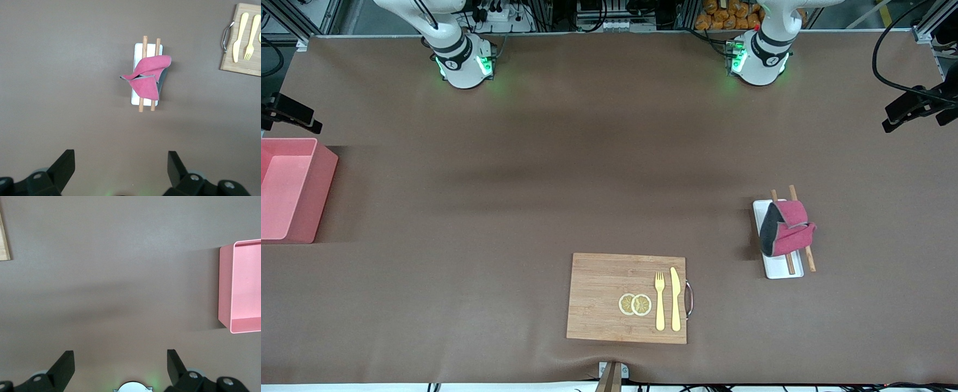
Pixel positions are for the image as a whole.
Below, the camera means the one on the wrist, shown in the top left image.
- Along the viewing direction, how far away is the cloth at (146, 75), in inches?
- 19.8 in
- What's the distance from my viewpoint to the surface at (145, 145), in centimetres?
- 67.3 cm
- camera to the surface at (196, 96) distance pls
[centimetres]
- 63.2 cm
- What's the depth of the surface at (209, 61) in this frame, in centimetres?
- 60.8 cm
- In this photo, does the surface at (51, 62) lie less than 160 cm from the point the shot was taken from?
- yes
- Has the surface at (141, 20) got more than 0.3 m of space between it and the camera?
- yes
